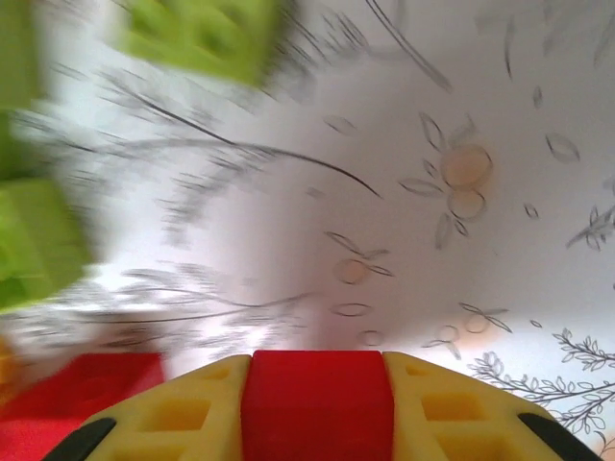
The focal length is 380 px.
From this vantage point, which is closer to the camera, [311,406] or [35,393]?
[311,406]

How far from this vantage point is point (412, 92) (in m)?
0.096

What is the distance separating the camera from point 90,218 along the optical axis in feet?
0.376

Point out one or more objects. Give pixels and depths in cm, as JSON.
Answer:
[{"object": "red brick", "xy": [317, 403], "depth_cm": 7.4}]

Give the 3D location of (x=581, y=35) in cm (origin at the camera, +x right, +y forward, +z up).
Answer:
(6.5, 8.9, 4.7)

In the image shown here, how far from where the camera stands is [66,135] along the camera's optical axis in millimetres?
108

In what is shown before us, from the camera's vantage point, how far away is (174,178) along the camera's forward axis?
0.356 feet

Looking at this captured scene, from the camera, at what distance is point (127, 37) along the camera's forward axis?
0.080m

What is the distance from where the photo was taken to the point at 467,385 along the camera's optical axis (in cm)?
7.3

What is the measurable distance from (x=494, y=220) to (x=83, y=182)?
0.393ft

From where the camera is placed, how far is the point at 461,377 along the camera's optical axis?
0.250 ft

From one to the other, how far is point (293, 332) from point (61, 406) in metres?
0.069

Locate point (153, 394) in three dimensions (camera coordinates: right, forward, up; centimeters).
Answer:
(-3.0, 7.2, -3.2)

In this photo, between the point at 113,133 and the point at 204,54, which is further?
the point at 113,133

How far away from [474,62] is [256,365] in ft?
0.296

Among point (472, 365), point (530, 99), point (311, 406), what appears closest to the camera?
point (311, 406)

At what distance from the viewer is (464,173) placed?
0.100 metres

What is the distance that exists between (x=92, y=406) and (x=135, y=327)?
2.6 cm
